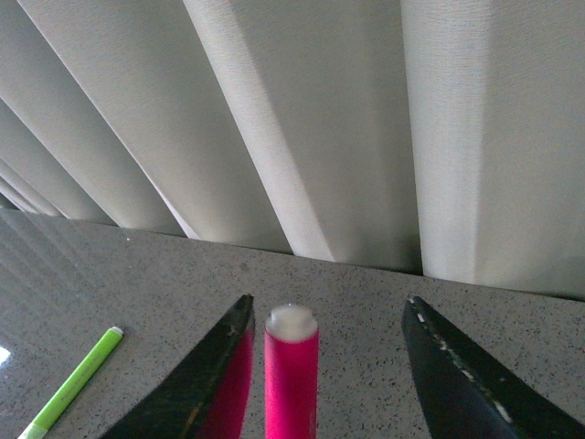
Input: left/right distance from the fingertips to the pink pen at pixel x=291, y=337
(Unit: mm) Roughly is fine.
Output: left 8 millimeters
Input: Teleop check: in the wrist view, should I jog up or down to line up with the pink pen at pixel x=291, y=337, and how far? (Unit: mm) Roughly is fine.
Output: down 5 millimeters
